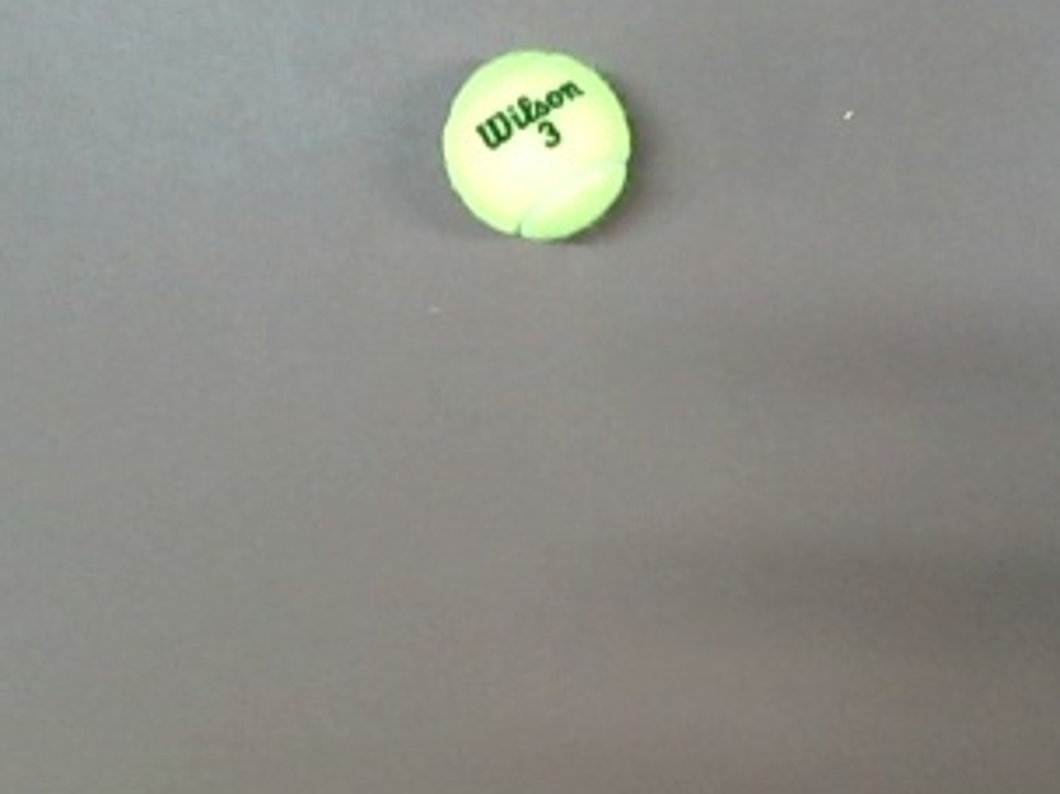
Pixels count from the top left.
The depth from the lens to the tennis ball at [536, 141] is 479 millimeters.
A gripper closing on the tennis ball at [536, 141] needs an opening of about 66 millimeters.
